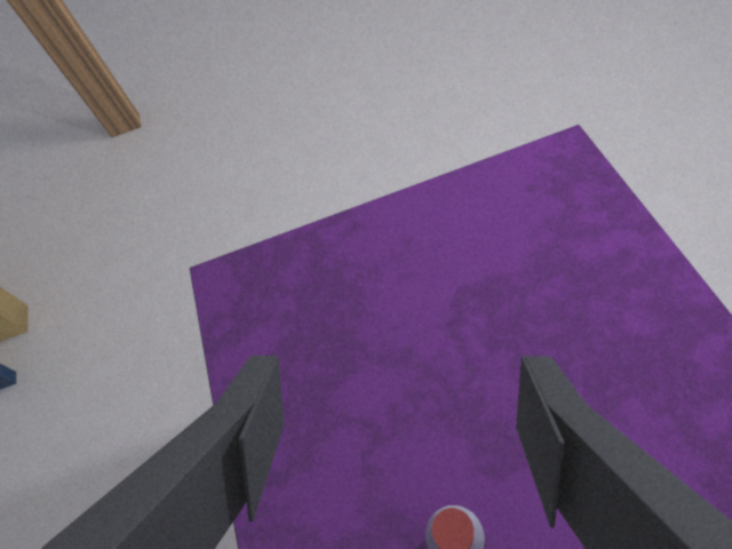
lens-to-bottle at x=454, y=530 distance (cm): 39.6
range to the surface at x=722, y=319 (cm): 56.8
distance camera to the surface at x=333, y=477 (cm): 55.1
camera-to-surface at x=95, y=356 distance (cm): 158.2
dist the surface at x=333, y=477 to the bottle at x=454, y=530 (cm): 18.4
